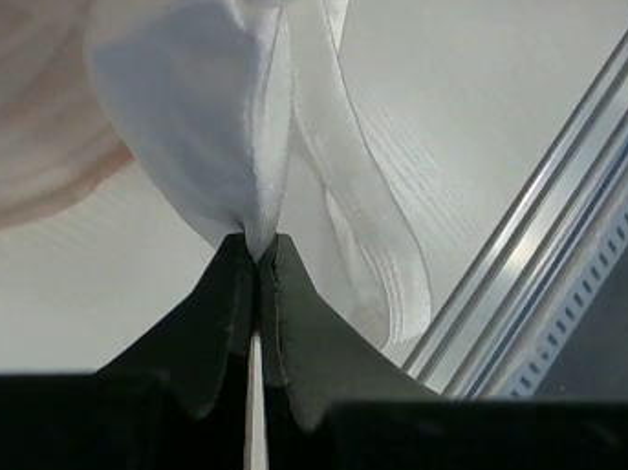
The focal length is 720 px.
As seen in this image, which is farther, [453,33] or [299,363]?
[453,33]

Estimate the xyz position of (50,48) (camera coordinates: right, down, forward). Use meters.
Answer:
(-0.087, -0.062, 0.226)

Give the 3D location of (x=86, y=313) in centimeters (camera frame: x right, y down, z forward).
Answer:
(-8.7, 3.0, 27.3)

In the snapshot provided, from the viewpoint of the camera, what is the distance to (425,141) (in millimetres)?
360

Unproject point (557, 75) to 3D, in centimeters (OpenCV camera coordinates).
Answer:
(13.8, -9.1, 41.0)

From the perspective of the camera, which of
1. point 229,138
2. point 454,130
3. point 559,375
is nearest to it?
point 229,138

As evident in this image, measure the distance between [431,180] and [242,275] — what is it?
0.871 ft

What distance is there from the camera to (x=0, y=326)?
0.828 feet

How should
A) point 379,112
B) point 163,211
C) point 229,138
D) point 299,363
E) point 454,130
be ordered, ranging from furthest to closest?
1. point 454,130
2. point 379,112
3. point 163,211
4. point 229,138
5. point 299,363

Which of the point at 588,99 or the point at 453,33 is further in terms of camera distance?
the point at 588,99

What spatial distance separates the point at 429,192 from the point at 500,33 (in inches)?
3.52

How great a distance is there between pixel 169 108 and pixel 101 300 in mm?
154

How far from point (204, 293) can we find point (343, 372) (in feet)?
0.109

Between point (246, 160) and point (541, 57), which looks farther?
point (541, 57)

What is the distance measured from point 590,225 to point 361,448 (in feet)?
1.573

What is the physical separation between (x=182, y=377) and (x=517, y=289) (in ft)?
1.317

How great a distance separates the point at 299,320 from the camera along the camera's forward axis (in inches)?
3.90

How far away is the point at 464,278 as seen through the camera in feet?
1.378

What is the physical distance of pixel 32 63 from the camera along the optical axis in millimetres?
224

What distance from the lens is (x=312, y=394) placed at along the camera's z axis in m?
0.074

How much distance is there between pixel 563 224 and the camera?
1.517ft

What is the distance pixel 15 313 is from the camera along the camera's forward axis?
254mm

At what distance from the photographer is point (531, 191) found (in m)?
0.431
